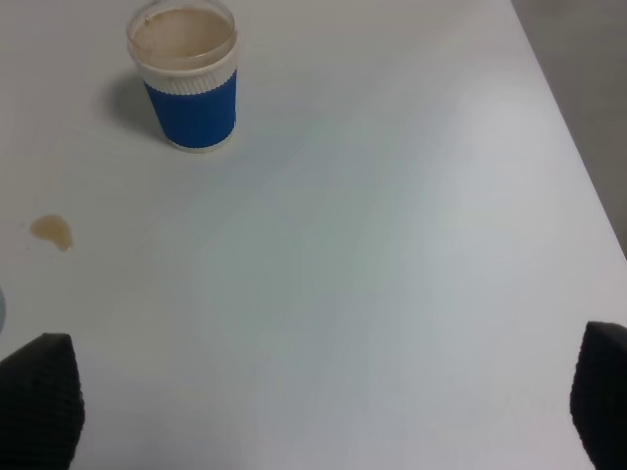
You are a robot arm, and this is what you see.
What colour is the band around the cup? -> The band around the cup is blue.
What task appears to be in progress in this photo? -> The gripper appears to be positioned above a table, possibly to pick up a cup or to deal with a small spill.
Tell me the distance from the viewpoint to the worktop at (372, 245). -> 410 millimetres
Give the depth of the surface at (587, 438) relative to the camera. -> 117 millimetres
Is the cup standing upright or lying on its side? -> Standing upright
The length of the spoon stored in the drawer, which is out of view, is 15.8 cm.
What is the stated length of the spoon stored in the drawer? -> 15.8 cm
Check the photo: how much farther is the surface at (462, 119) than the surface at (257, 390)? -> 148 millimetres
